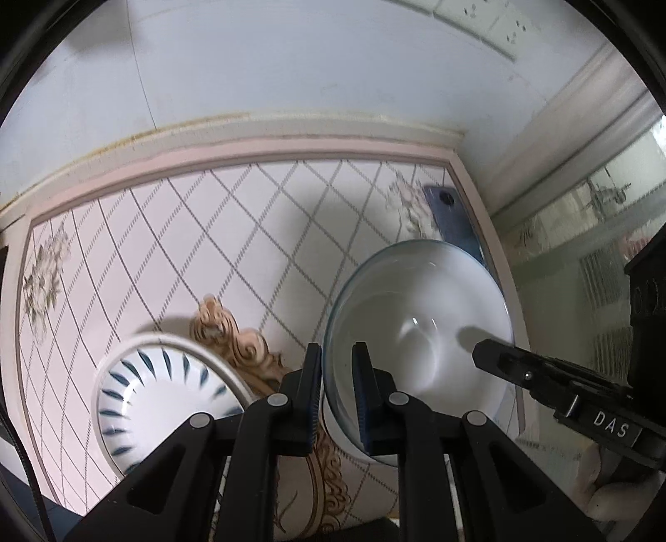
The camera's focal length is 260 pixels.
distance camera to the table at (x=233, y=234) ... 11.3 inches.
